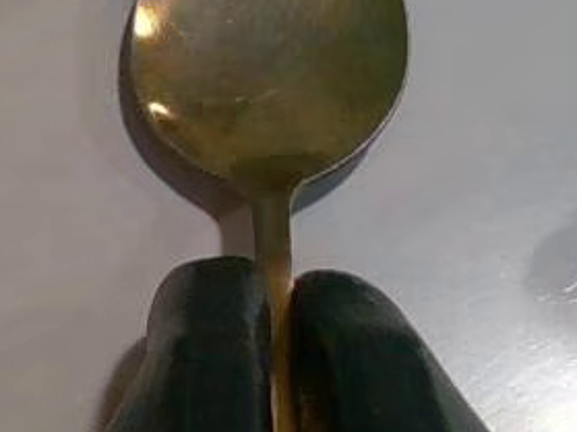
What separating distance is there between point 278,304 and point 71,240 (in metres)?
0.03

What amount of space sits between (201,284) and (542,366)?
4.6 centimetres

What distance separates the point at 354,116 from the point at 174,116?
26 millimetres

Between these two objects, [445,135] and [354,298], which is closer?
[354,298]

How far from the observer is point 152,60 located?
0.412 ft

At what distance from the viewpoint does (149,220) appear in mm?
119

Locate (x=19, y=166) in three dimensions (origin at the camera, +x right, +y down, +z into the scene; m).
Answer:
(-0.040, -0.007, 0.123)

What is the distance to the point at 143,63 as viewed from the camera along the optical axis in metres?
0.13

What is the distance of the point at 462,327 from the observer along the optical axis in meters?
0.12

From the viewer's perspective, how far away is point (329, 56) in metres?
0.13

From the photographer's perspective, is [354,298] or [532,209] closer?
[354,298]

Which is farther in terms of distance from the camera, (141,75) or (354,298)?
(141,75)

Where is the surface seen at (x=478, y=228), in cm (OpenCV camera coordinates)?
(2.6, 0.2, 12.2)

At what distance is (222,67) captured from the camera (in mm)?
125

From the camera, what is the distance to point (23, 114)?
12.8 centimetres

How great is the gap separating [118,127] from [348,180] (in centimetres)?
3.6

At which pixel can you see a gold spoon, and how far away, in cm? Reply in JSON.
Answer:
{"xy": [269, 25], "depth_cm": 12.7}

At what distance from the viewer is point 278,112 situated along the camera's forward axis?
0.12 m
